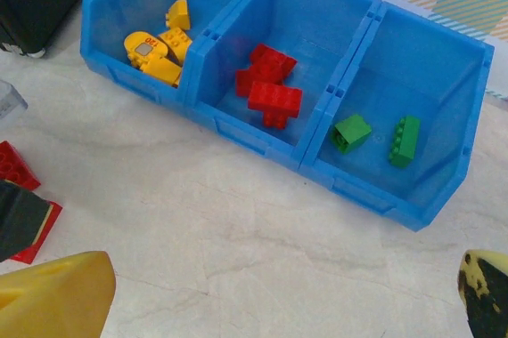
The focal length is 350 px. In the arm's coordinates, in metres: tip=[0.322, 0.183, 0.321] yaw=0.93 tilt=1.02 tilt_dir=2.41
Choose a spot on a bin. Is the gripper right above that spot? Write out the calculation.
Bin: at (258, 141)
Going straight down, the gripper lands at: (243, 330)
Error right in the picture ≈ 0.006 m
Error up in the picture ≈ 0.191 m
Picture right, in the arm's axes = (cos(yaw), sin(yaw)) = (cos(0.93), sin(0.93)) = (0.598, 0.802)
Picture up, in the arm's axes = (-sin(yaw), cos(yaw)) = (-0.802, 0.598)
Move = error right × picture right + error up × picture up = 0.006 × (0.598, 0.802) + 0.191 × (-0.802, 0.598) = (-0.150, 0.119) m
Target = tip + move = (0.322, 0.183) + (-0.150, 0.119) = (0.172, 0.302) m
Length of the move = √((-0.150)² + 0.119²) = 0.191 m
Lined up (within 0.02 m)? 0.191 ≥ 0.02, so no
